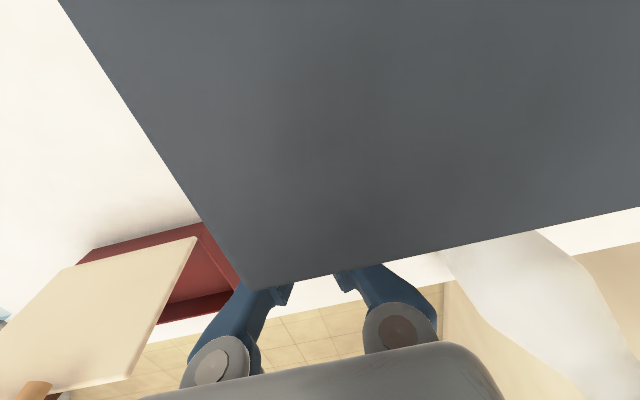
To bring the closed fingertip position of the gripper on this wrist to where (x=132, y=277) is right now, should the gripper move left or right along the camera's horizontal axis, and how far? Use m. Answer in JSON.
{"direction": "left", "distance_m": 0.133}

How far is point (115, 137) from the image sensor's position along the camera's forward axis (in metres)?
0.180

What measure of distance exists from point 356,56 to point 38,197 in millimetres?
308

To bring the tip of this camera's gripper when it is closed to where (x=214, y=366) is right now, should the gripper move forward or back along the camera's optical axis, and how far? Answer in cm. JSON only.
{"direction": "back", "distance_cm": 6.0}

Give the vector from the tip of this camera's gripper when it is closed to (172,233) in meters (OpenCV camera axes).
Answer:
(-0.133, 0.019, 0.097)

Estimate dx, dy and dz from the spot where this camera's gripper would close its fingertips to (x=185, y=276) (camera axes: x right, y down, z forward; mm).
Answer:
(-143, 72, 136)

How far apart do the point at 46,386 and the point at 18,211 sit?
0.190 m

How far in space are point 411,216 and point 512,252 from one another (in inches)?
7.99

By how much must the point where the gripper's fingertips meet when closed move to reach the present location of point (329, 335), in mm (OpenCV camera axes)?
(83, 1081, 1753)

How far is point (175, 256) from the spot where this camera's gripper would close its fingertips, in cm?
12.4

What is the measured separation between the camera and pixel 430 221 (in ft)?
0.115

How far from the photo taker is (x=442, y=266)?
10.83 inches

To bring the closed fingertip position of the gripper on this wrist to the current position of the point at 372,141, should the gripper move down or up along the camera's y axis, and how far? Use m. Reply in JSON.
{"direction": "up", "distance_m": 0.019}

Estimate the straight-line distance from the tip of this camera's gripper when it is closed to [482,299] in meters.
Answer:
0.165

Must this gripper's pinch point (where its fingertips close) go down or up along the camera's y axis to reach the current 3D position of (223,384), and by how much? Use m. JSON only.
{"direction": "down", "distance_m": 0.024}

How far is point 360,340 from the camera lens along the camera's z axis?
1.938 metres

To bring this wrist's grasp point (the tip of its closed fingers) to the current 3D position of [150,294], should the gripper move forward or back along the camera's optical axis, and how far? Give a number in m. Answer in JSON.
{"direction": "forward", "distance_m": 0.032}

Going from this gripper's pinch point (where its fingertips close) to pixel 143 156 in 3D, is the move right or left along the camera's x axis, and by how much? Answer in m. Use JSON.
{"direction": "left", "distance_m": 0.138}

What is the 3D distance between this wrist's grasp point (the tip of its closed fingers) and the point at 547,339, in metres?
0.175

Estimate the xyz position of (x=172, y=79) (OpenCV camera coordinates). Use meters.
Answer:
(-0.015, -0.012, 0.024)
